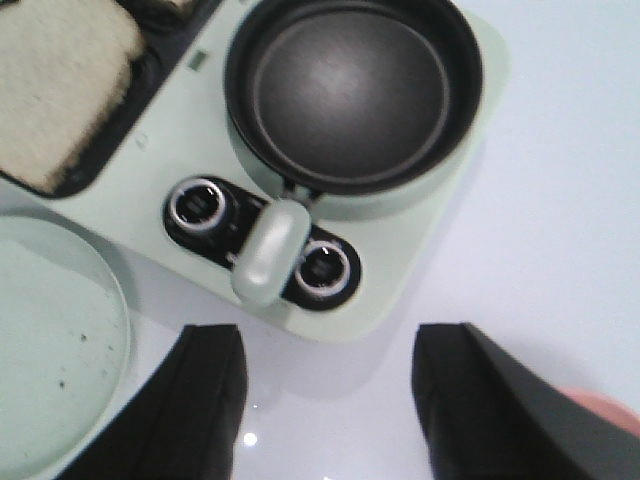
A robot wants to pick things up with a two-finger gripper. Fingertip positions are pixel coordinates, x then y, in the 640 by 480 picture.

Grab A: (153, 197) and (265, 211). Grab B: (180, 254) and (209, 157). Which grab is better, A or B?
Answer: B

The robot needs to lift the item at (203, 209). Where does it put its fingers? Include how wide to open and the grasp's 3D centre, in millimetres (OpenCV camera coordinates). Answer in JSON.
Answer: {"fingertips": [[203, 245], [204, 171]], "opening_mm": 46, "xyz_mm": [-72, -13, 295]}

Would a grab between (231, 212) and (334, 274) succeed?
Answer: Yes

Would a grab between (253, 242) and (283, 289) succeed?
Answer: No

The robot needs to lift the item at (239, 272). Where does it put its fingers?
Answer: [[237, 241], [314, 270]]

